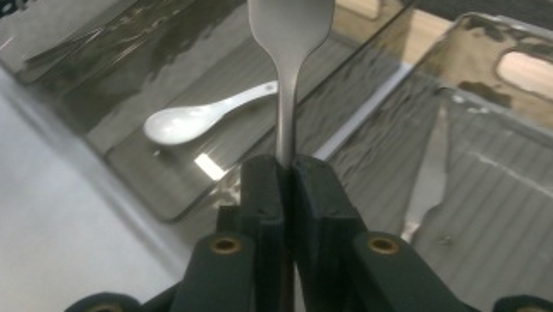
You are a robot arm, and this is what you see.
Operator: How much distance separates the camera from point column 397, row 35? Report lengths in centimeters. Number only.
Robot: 31.0
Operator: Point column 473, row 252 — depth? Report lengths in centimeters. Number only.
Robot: 26.0
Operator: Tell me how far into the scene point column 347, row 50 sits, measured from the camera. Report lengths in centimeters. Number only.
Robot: 37.5
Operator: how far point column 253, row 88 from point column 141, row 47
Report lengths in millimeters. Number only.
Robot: 117
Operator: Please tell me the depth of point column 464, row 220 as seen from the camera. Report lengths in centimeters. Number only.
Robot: 27.3
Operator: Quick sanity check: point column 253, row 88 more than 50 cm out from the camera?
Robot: no
